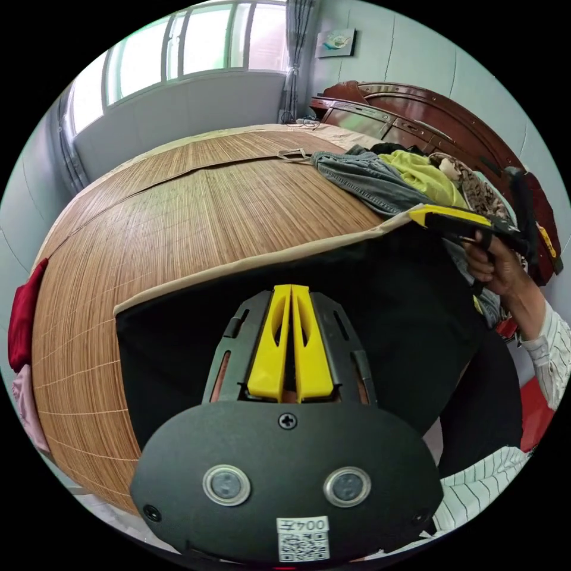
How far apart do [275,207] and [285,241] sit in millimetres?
126

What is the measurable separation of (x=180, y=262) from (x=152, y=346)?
17.0 cm

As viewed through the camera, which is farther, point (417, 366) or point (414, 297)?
point (414, 297)

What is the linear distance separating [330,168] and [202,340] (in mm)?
601

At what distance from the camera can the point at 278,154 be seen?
56.6 cm

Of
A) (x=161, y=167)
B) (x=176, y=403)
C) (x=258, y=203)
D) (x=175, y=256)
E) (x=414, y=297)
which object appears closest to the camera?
(x=176, y=403)

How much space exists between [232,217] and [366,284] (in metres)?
0.318

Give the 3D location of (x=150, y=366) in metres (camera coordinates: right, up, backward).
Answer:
(-0.183, -0.101, -0.167)

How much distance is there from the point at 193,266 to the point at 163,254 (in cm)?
9.1

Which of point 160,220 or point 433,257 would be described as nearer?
point 433,257

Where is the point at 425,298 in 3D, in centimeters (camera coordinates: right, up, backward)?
(24.4, -1.4, -23.5)

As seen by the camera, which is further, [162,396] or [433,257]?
[433,257]

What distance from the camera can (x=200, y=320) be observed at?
0.194 metres

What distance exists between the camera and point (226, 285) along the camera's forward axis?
0.665ft

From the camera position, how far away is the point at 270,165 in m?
0.534

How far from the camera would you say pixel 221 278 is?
0.202m

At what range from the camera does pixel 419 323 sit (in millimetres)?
219

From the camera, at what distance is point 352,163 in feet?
1.461

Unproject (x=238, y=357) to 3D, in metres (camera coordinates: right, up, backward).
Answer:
(-0.022, -0.030, -0.072)

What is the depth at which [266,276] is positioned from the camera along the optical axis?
0.703 feet

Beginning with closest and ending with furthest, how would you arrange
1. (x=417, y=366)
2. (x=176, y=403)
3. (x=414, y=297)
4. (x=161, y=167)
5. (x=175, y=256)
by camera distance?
(x=176, y=403)
(x=417, y=366)
(x=414, y=297)
(x=175, y=256)
(x=161, y=167)

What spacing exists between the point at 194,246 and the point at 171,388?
0.855 feet

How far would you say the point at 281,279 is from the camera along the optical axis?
0.714ft
